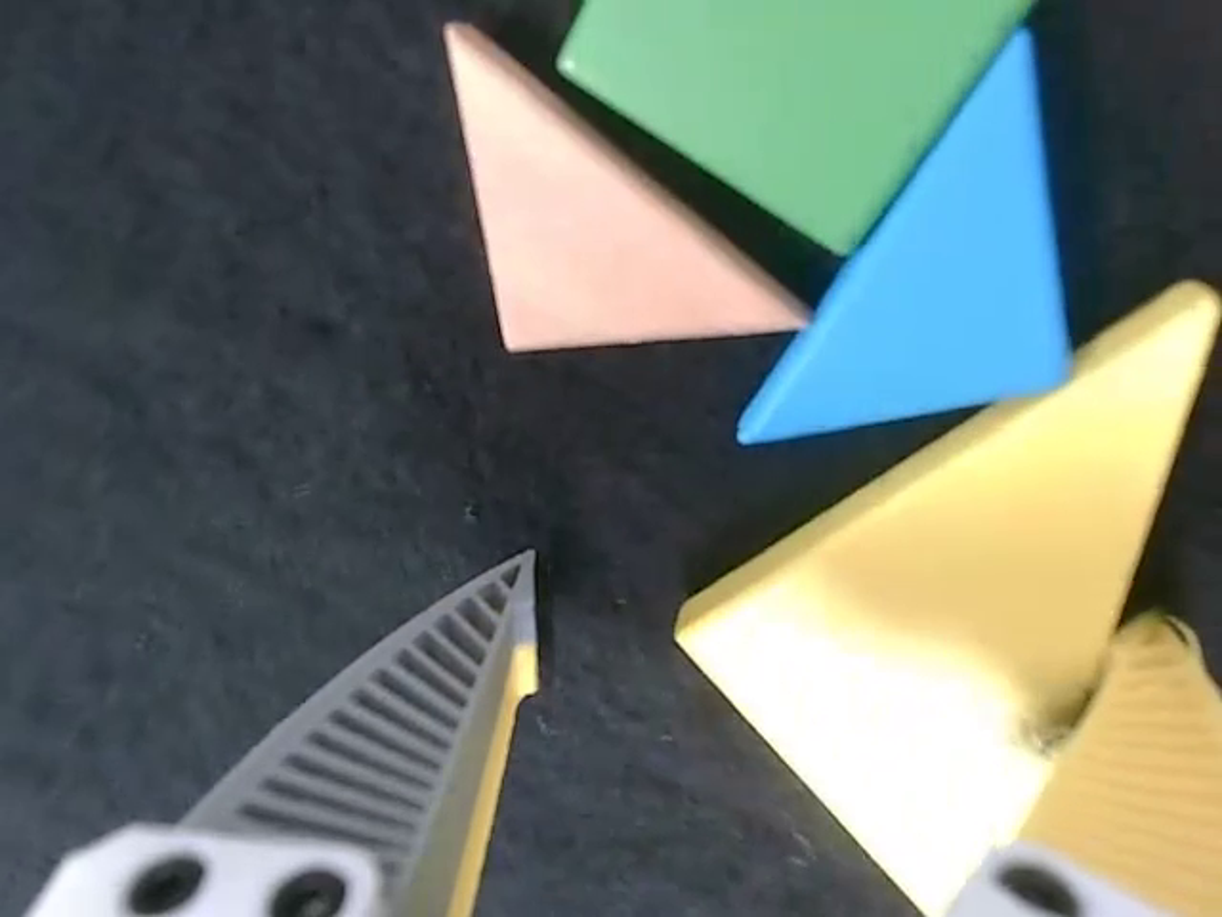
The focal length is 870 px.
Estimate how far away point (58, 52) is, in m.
0.114
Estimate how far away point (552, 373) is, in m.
0.116
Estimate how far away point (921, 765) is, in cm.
11.9
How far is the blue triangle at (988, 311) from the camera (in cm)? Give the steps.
Physical size ≈ 2.6 cm
Opposite edges: (874, 228), (1067, 368)
Size in the image = √((1067 − 874)² + (368 − 228)²) = 238 px
Depth = focal length × physical size / size in the image = 870 × 2.6 / 238 = 9.5 cm
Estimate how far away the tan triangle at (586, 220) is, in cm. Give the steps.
Physical size ≈ 2.5 cm
Opposite edges: (500, 324), (634, 165)
Size in the image = √((634 − 500)² + (324 − 165)²) = 208 px
Depth = focal length × physical size / size in the image = 870 × 2.5 / 208 = 10.5 cm
